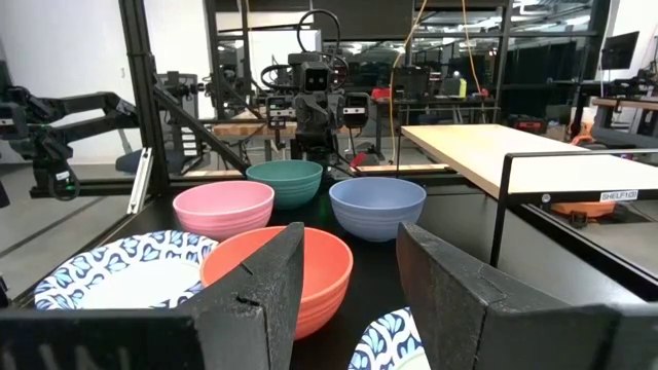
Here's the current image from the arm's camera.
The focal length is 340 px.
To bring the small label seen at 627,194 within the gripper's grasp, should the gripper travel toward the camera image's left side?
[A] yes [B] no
B
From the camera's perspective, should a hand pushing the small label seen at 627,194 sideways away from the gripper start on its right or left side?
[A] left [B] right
A
